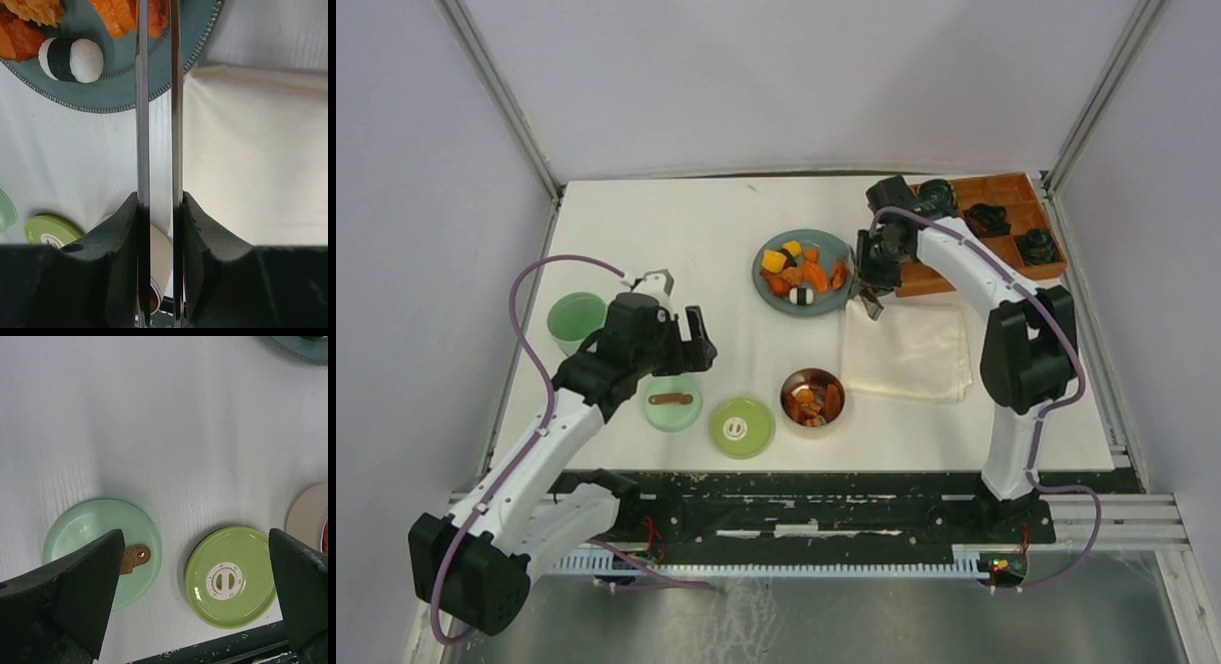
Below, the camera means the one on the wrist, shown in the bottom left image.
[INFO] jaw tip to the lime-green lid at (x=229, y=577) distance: 6.4in
